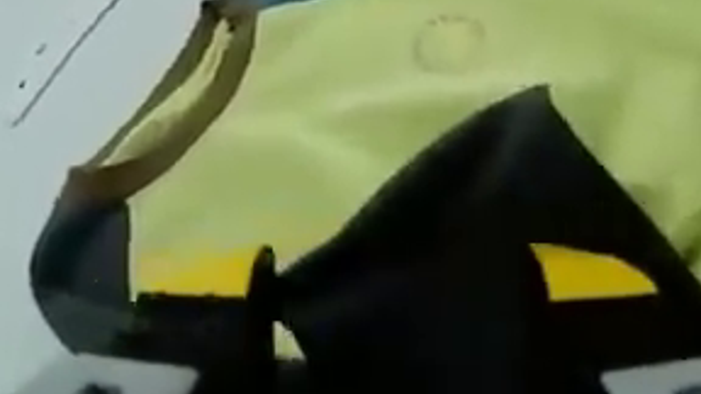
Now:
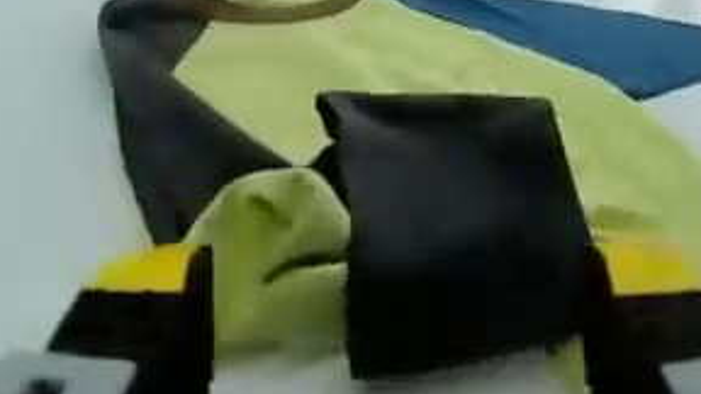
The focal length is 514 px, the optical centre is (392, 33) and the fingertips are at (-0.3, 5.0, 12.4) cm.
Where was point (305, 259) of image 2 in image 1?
out of view
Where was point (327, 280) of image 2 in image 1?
out of view
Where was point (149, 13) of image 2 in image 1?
[72, 237]
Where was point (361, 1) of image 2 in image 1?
[256, 39]
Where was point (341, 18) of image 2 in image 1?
[248, 82]
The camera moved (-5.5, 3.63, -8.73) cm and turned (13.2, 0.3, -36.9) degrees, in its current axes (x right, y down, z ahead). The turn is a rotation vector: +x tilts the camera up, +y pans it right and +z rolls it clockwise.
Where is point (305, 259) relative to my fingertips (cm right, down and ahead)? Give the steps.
Same point in image 1: out of view, so can't triangulate
Estimated depth ≈ 14.7 cm
Right of the camera ≈ -2.7 cm
Down from the camera ≈ 7.0 cm
Offset = (right, down, depth) - fingertips = (-2.7, 7.0, 14.7) - (-0.3, 5.0, 12.4) = (-2.4, 2.0, 2.3) cm
If I closed now, would that point be between the fingertips? no
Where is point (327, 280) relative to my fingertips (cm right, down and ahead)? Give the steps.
Same point in image 1: out of view, so can't triangulate
Estimated depth ≈ 14.7 cm
Right of the camera ≈ -2.0 cm
Down from the camera ≈ 7.8 cm
Offset = (right, down, depth) - fingertips = (-2.0, 7.8, 14.7) - (-0.3, 5.0, 12.4) = (-1.7, 2.8, 2.3) cm
If I closed now, would that point be between the fingertips? no
